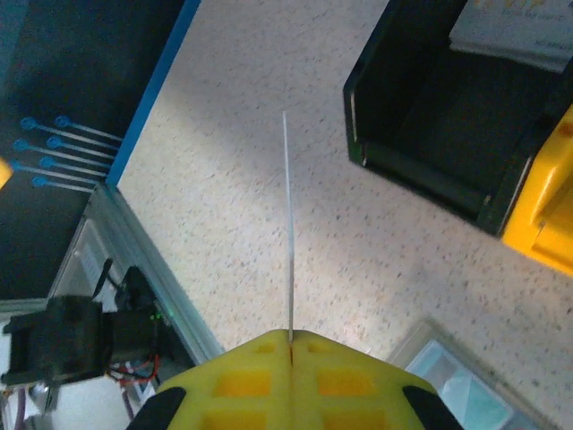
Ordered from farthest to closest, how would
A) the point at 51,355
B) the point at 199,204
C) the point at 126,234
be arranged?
the point at 126,234, the point at 199,204, the point at 51,355

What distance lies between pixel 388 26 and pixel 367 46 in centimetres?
1.6

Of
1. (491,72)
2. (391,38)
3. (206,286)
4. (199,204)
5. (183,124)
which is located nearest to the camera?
(391,38)

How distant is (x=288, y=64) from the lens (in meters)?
0.374

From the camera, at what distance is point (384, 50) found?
225mm

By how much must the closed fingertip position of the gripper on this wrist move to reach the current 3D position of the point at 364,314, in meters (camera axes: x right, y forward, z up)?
(0.061, 0.191, -0.043)

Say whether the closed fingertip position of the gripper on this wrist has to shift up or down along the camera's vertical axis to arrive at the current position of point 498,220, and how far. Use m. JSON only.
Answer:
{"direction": "up", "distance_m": 0.033}

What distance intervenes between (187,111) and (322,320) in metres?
0.337

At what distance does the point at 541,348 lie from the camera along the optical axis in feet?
0.693

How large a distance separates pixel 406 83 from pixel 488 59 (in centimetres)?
5.7

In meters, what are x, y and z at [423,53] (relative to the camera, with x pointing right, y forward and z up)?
(0.099, 0.252, 0.120)

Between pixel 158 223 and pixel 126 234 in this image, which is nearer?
pixel 158 223

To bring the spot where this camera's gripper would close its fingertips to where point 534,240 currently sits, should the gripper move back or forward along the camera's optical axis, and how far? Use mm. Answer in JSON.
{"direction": "forward", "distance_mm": 93}

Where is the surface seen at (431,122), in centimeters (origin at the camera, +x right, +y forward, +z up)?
(11.0, 26.6, 7.3)

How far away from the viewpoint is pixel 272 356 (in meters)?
0.075

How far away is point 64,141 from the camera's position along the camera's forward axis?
1.827 ft

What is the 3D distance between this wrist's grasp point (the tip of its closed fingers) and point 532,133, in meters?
0.151

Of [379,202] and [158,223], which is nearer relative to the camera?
[379,202]

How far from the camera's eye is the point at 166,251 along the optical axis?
1.531 feet

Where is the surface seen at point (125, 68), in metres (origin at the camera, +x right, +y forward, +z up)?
(-0.258, 0.554, 0.239)

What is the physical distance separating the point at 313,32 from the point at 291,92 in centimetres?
6.4

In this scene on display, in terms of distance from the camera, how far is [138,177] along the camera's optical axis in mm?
539

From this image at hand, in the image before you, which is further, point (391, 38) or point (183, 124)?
point (183, 124)

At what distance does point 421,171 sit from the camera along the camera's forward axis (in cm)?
22.9

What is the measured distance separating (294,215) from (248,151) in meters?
0.102

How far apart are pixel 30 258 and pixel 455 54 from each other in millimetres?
726

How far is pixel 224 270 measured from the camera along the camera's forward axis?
0.393 m
